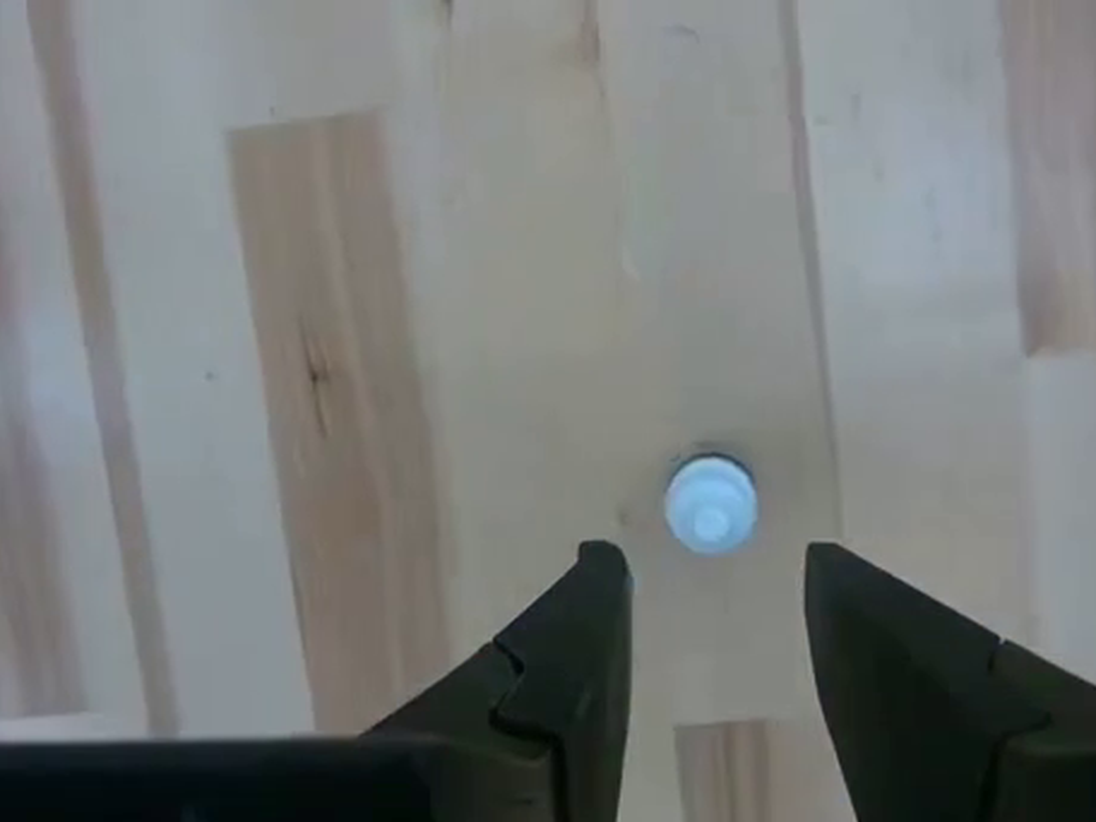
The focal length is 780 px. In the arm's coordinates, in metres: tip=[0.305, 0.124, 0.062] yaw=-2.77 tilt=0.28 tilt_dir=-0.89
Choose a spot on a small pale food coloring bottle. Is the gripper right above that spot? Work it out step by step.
Small pale food coloring bottle: at (712, 508)
Spot straight below the gripper: (717, 517)
Offset right in the image ~ -0.002 m
Offset up in the image ~ 0.002 m
Image right, in the arm's axes = (cos(yaw), sin(yaw)) = (cos(-2.77), sin(-2.77)) = (-0.932, -0.363)
Image up, in the arm's axes = (-sin(yaw), cos(yaw)) = (0.363, -0.932)
Move = offset right * image right + offset up * image up = -0.002 * (-0.932, -0.363) + 0.002 * (0.363, -0.932) = (0.003, -0.001) m
Goal = tip + move = (0.305, 0.124) + (0.003, -0.001) = (0.308, 0.123) m
Distance to move = sqrt(0.003**2 + (-0.001)**2) = 0.003 m
Lined up (within 0.02 m)? 0.003 < 0.02, so yes
